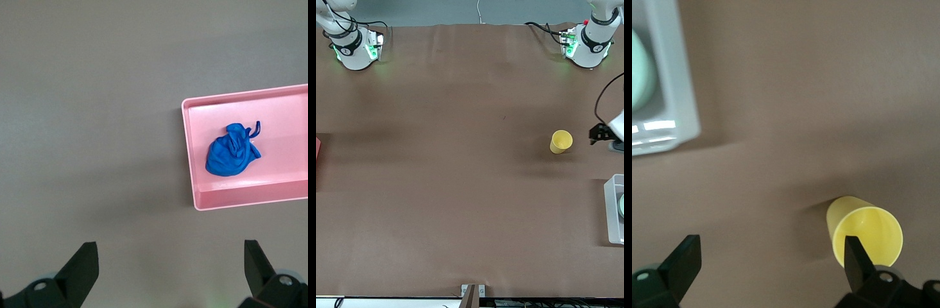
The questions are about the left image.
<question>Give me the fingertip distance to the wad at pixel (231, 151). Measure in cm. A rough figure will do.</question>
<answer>44 cm</answer>
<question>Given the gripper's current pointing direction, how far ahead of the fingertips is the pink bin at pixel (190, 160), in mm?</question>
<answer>382 mm</answer>
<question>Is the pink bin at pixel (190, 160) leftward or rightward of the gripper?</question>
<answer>right</answer>
